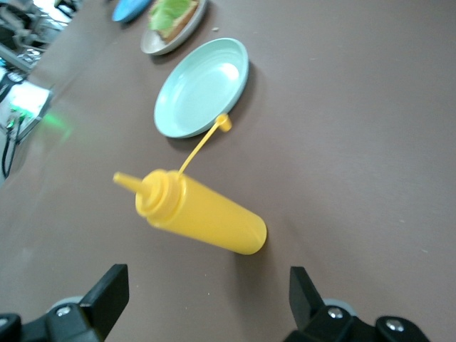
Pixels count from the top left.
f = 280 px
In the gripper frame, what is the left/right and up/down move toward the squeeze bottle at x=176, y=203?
Left 2.8 cm and up 3.2 cm.
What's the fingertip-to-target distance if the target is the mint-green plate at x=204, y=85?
About 39.3 cm.
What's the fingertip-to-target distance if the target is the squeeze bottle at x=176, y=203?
About 6.1 cm.
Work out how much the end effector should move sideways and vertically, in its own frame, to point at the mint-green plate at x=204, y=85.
Left 3.0 cm and up 17.4 cm.
